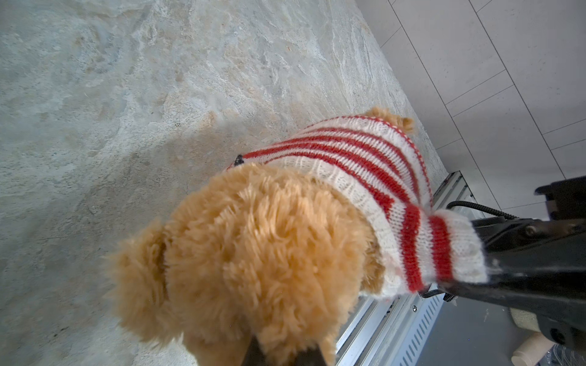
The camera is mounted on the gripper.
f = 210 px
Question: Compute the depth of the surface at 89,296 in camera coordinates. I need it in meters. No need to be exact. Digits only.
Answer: 0.18

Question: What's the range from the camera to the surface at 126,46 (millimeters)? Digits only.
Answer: 247

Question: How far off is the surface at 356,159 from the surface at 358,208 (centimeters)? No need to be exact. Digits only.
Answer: 3

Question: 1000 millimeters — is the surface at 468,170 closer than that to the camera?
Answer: yes

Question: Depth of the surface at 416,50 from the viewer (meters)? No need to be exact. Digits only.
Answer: 0.56

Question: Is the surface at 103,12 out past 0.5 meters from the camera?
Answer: no

